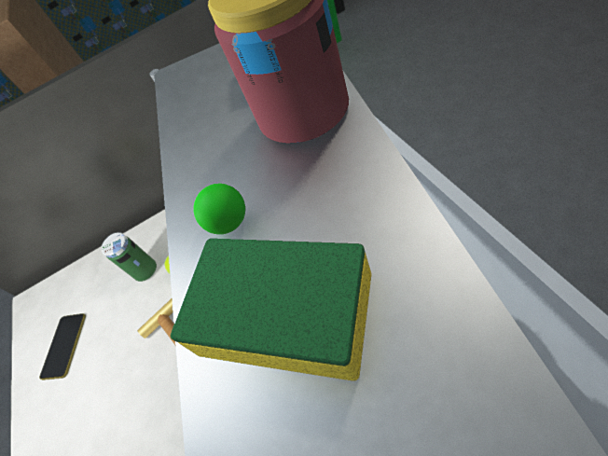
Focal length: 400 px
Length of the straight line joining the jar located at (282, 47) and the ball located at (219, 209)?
Close to 12.3 cm.
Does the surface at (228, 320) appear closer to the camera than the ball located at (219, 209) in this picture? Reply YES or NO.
YES.
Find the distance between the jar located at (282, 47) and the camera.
The camera is 27.8 cm from the jar located at (282, 47).
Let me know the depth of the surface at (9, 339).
The surface at (9, 339) sits about 194.7 cm away.
